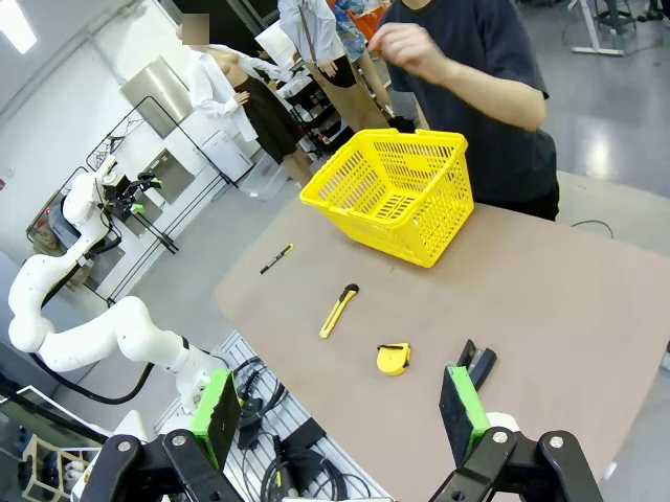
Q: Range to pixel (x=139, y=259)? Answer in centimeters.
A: 419.5 centimeters
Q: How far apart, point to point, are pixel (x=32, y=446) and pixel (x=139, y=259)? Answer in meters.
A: 2.555 meters
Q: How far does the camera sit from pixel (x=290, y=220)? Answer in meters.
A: 1.256 meters
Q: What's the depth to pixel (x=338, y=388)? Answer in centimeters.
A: 72.8 centimeters
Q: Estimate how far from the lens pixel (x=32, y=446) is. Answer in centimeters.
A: 221.8 centimeters
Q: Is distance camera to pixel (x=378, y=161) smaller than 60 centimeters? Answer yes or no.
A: No
